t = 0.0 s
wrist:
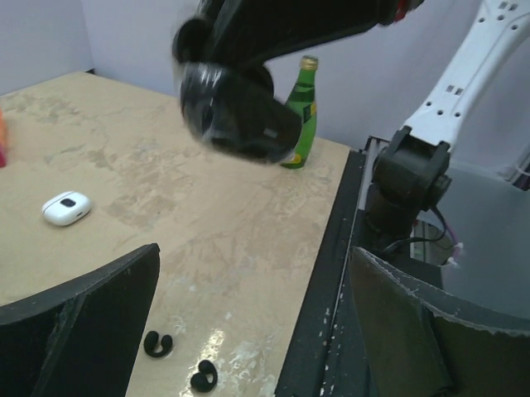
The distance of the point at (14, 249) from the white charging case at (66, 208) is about 7 cm.
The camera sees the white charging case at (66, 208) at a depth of 41 cm.
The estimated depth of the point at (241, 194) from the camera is 51 cm.
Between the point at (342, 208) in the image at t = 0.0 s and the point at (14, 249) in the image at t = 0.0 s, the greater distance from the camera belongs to the point at (342, 208) in the image at t = 0.0 s.
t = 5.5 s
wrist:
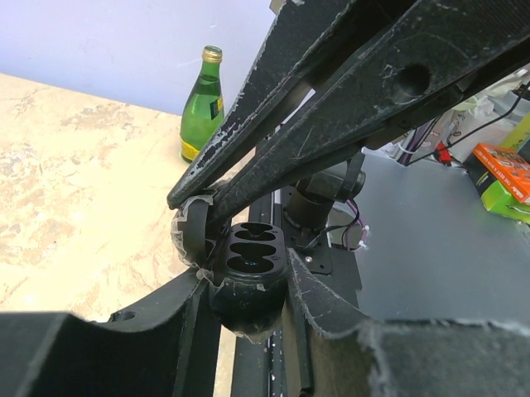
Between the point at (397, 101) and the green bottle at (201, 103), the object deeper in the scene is the green bottle at (201, 103).
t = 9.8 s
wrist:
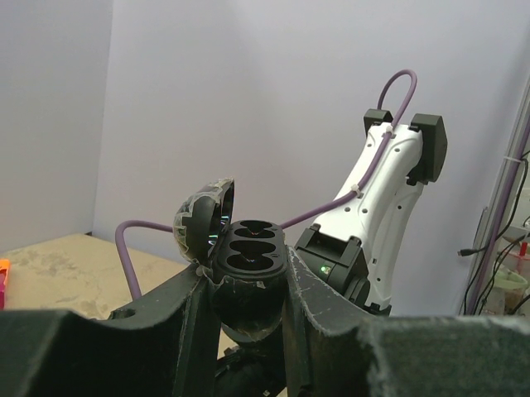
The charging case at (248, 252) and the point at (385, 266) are 38 cm apart.
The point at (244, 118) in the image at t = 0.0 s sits 11 cm from the camera.
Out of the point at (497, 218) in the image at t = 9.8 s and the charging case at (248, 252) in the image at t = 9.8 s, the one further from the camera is the point at (497, 218) in the image at t = 9.8 s.
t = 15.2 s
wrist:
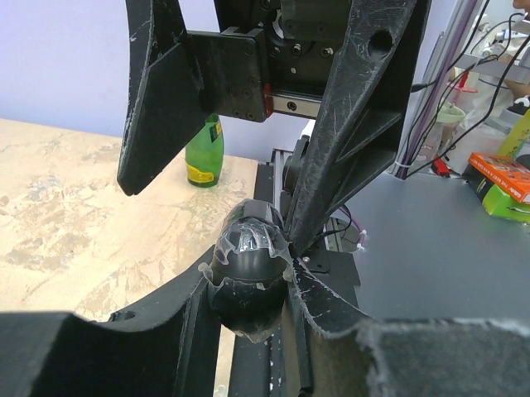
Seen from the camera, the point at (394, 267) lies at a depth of 49 cm.
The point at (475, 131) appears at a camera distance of 75 cm.
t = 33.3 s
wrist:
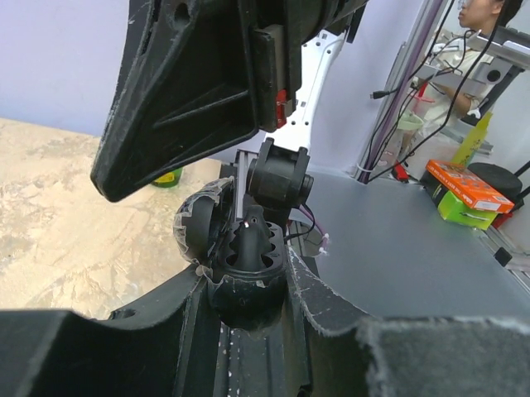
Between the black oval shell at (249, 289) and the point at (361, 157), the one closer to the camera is the black oval shell at (249, 289).
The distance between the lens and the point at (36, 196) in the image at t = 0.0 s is 45 cm.
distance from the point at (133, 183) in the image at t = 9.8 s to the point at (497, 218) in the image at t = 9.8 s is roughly 92 cm
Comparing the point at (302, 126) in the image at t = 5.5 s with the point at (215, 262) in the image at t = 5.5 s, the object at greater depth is the point at (215, 262) in the image at t = 5.5 s.
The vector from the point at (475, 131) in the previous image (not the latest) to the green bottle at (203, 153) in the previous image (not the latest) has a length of 64 cm.
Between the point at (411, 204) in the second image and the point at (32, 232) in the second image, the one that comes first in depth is the point at (32, 232) in the second image.
